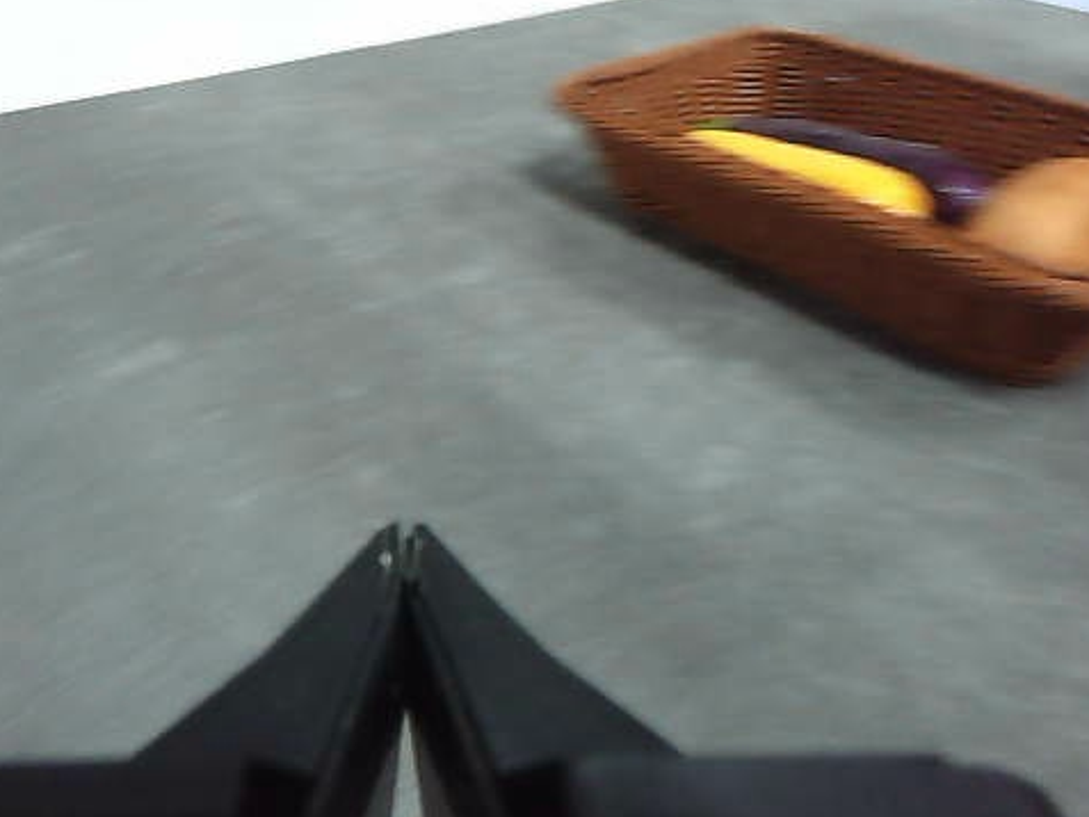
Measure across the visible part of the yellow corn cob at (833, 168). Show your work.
Actual size ≈ 10.4 cm
Edge pixels: (725, 130), (932, 204)
Size in the image = sqrt((932 - 725)^2 + (204 - 130)^2) = 220 px
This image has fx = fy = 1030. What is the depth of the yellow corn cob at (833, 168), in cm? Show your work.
Depth = focal length * actual size / size in the image = 1030 * 10.4 / 220 = 48.7 cm
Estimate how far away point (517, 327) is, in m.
0.452
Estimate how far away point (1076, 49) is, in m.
0.784
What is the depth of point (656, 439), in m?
0.381
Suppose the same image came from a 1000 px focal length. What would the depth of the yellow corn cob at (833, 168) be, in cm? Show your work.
Depth = focal length * actual size / size in the image = 1000 * 10.4 / 220 = 47.3 cm
